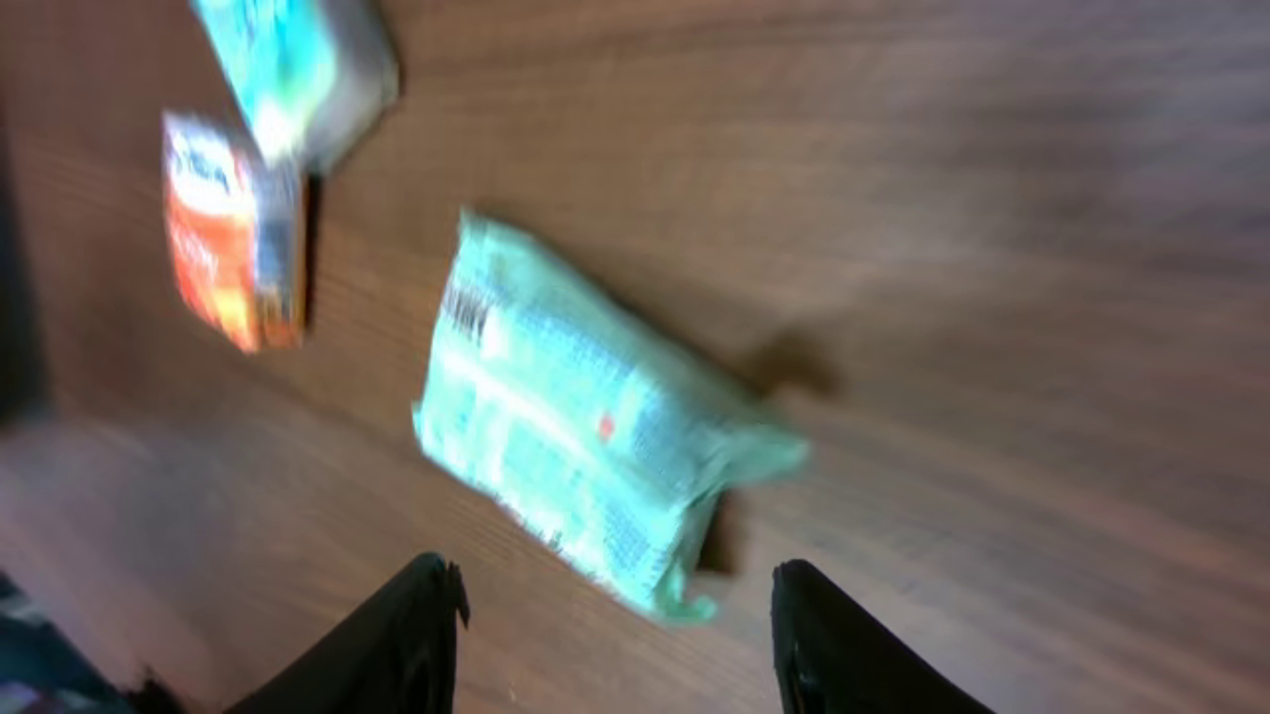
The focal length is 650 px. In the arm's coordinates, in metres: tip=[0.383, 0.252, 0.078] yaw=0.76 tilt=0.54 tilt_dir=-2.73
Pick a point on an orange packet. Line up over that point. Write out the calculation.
Orange packet: pixel (231, 197)
Going straight down, the gripper lands at: (766, 445)
Error right in the picture ≈ -0.197 m
Error up in the picture ≈ 0.054 m
Picture right, in the arm's axes = (cos(yaw), sin(yaw)) = (cos(0.76), sin(0.76)) = (0.725, 0.689)
Picture up, in the arm's axes = (-sin(yaw), cos(yaw)) = (-0.689, 0.725)
Move = error right × picture right + error up × picture up = -0.197 × (0.725, 0.689) + 0.054 × (-0.689, 0.725) = (-0.180, -0.097) m
Goal = tip + move = (0.383, 0.252) + (-0.180, -0.097) = (0.203, 0.155) m
Distance to move = √((-0.180)² + (-0.097)²) = 0.204 m
Lined up already (within 0.02 m)? 0.204 ≥ 0.02, so no
